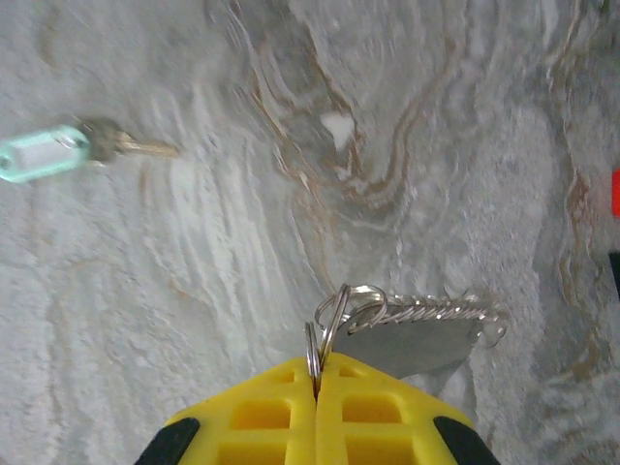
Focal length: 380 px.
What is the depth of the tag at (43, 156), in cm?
20.3
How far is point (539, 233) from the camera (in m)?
0.224
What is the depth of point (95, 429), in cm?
18.5
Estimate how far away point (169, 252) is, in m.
0.200
